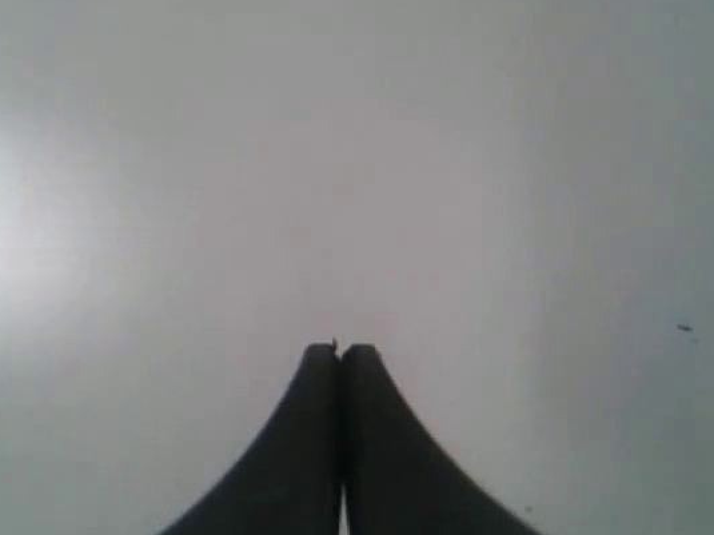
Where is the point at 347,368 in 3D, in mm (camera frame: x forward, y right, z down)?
(106, -2, 16)

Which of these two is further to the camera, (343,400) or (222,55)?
(222,55)

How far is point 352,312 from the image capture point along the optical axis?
0.692 feet

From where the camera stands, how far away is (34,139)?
0.284 metres

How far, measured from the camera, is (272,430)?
0.088 m

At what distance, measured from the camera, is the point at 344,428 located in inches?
3.74

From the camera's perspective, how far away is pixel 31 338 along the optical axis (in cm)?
27.7

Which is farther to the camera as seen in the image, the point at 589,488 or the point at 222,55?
the point at 222,55

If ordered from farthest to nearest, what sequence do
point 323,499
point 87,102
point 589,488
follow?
point 87,102
point 589,488
point 323,499

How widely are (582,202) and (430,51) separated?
0.216 ft

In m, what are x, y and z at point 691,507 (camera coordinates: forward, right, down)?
(0.169, 0.081, 0.058)

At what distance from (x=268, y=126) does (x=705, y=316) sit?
14.5cm

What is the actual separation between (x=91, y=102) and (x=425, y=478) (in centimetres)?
24.4

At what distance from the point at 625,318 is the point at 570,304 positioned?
0.014m

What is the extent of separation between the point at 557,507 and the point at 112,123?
211mm

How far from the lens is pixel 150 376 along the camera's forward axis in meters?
0.247

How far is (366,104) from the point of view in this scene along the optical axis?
0.694 ft

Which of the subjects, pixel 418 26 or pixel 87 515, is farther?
pixel 87 515

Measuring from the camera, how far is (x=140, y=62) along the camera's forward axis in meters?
0.258

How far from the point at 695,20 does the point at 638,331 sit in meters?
0.081

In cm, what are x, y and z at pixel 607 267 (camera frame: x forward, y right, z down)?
(17.8, 6.6, 0.0)

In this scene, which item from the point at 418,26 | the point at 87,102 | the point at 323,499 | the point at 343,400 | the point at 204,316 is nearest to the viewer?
the point at 323,499

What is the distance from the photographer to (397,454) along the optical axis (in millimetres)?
83
